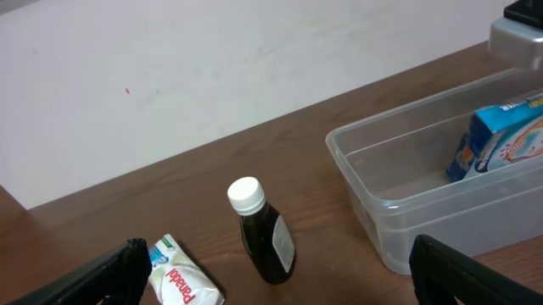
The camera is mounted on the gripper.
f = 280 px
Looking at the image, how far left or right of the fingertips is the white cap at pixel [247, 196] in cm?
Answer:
Left 2.2 cm.
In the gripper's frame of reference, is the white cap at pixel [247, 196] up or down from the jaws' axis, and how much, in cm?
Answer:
Down 6.3 cm.
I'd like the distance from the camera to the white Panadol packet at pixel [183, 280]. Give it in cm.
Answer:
27.9 cm.
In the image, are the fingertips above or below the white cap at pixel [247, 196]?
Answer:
Below.
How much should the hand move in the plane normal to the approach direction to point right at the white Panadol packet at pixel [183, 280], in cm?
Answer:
Left 9.1 cm, then down 16.7 cm.
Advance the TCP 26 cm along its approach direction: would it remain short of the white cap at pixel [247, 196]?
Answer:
No.
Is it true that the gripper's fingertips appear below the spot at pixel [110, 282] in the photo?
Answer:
No.
